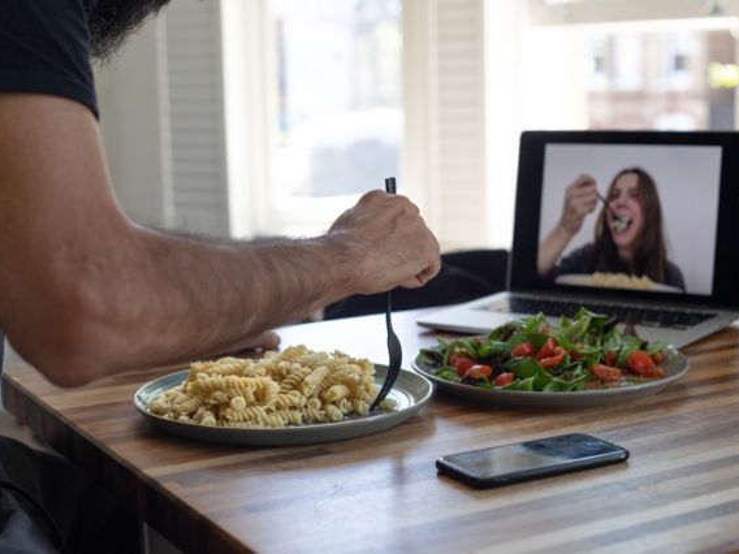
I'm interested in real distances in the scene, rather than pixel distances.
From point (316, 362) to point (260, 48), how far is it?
2721 mm

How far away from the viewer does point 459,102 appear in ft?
11.5

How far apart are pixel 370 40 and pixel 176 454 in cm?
282

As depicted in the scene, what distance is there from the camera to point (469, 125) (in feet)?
11.5

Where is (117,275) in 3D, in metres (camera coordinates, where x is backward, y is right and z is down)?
(-1.08, -0.21, 0.00)

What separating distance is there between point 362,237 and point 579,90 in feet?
7.88

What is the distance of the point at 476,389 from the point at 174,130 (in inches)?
106

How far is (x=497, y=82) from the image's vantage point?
3.49 meters

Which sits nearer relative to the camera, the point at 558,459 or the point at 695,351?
the point at 558,459

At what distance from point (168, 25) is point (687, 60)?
1565 millimetres

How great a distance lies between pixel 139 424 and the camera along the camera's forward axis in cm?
143

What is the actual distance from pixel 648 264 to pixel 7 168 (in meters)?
1.25

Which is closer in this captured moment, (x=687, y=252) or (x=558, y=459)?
(x=558, y=459)

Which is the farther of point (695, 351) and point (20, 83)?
point (695, 351)

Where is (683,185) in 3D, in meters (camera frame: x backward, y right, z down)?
(-2.00, 0.49, -0.14)

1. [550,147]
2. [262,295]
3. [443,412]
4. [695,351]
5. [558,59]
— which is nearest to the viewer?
[262,295]

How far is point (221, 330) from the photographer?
1.18 meters

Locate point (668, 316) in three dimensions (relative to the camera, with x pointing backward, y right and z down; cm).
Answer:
(-195, 45, 6)

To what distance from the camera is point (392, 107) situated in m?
3.97

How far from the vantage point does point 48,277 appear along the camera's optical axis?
103 cm

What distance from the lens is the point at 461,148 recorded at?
354 cm

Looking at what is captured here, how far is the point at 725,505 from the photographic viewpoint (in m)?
1.11

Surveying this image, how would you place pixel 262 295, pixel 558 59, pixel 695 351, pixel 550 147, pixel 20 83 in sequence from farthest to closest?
pixel 558 59, pixel 550 147, pixel 695 351, pixel 262 295, pixel 20 83
